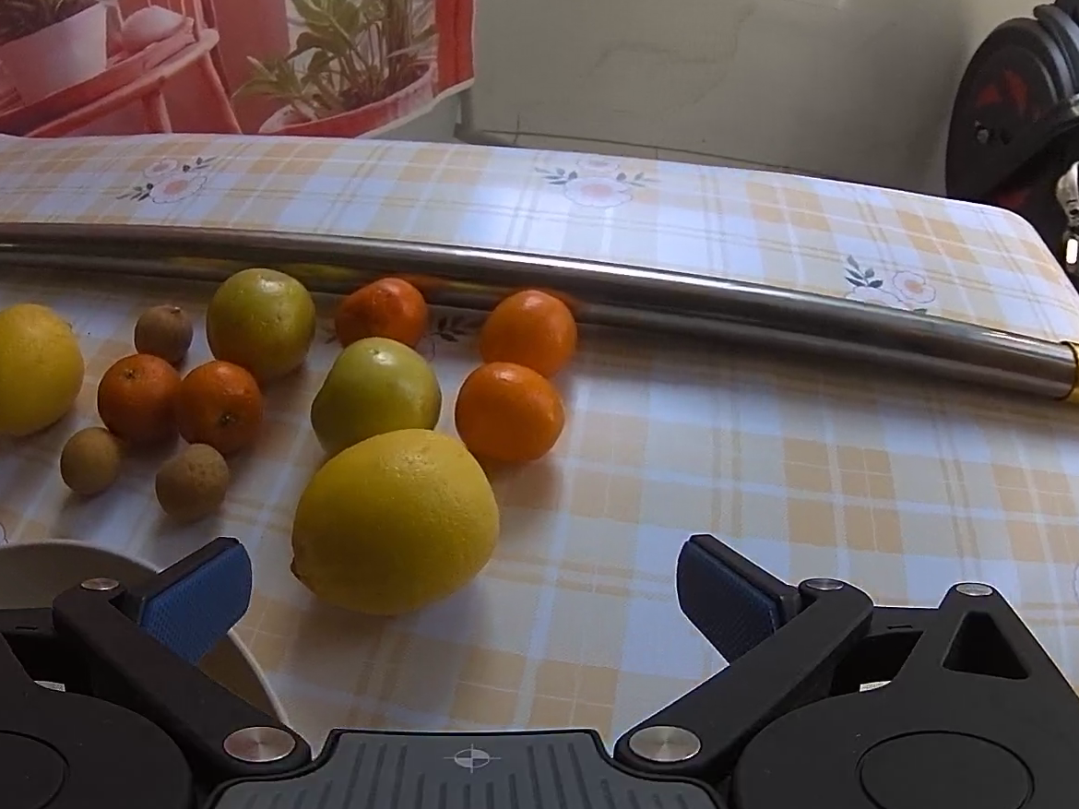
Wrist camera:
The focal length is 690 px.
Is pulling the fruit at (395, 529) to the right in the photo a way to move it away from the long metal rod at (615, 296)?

no

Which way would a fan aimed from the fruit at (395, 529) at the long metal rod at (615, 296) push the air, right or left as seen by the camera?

right

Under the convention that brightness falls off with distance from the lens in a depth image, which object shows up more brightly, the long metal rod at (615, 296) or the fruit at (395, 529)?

the fruit

